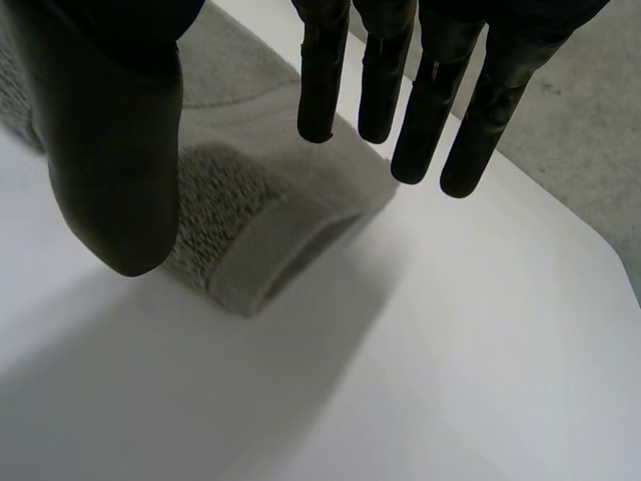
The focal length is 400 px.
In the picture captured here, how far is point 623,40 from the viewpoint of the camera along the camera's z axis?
50.0 centimetres

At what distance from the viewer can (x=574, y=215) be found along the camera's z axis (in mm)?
565

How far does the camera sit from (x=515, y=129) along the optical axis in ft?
1.944

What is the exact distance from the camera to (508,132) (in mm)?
598

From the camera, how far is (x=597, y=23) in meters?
0.505
